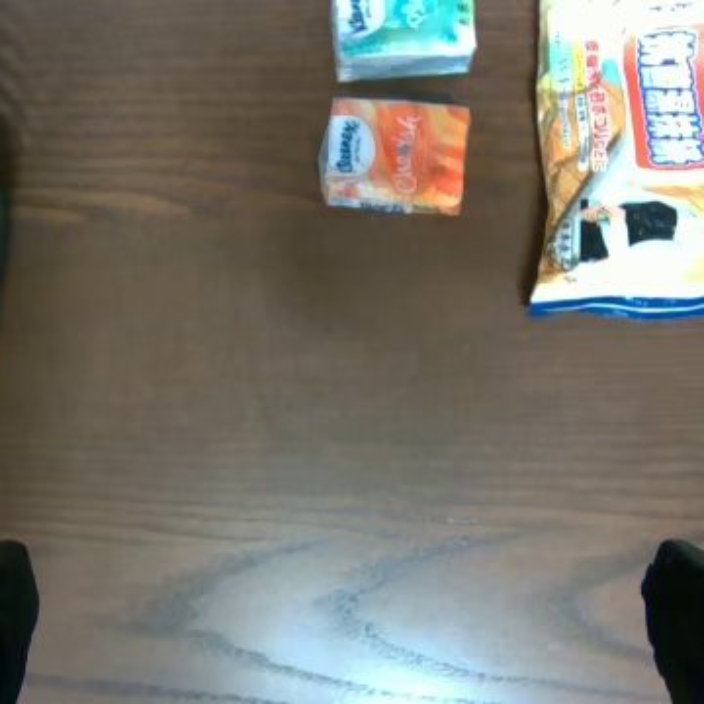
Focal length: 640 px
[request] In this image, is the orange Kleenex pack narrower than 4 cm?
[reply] No.
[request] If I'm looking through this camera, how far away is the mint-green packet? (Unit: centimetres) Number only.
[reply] 32.9
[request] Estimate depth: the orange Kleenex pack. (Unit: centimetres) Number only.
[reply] 32.5
